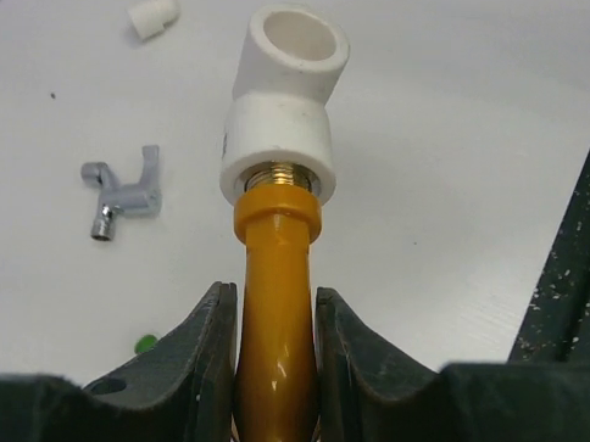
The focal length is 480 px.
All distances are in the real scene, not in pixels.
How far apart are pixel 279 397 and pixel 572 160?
1.368ft

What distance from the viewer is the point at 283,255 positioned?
13.2 centimetres

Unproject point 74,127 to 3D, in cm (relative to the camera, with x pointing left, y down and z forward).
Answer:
(23.1, -9.8, 49.9)

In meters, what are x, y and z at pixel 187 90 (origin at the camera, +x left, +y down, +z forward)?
(0.114, -0.137, 0.505)

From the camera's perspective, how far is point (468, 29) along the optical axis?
1.657 ft

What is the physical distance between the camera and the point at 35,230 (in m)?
0.449

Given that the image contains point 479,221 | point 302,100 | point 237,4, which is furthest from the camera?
point 237,4

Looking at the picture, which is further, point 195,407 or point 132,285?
point 132,285

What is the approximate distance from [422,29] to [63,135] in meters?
0.392

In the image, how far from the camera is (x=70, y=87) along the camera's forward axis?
0.525 metres

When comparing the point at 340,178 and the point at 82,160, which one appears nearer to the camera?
the point at 340,178

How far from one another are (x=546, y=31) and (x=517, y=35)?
0.030 m

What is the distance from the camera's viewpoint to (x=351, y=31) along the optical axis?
520 millimetres

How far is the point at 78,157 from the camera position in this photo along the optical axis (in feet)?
1.580

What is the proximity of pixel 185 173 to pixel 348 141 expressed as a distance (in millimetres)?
158

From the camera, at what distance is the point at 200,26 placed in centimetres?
54.5

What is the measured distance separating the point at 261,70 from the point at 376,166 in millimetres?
306

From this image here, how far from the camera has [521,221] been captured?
40.9 cm

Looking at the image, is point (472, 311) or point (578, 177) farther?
point (578, 177)

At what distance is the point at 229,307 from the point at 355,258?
29.5cm

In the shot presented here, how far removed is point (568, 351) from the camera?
360 mm

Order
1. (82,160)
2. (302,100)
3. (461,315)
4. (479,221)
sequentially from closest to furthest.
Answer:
(302,100) < (461,315) < (479,221) < (82,160)

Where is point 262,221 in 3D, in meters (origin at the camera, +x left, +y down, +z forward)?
(0.009, 0.000, 0.139)
